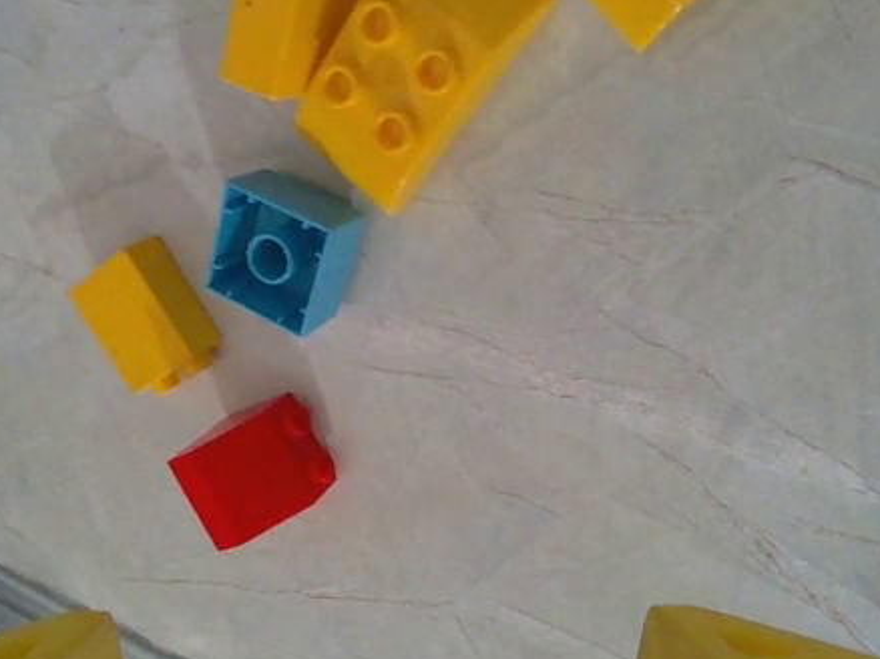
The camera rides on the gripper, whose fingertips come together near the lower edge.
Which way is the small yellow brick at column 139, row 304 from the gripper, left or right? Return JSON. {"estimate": "left"}
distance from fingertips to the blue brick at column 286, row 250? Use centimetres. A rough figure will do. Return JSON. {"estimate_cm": 12}
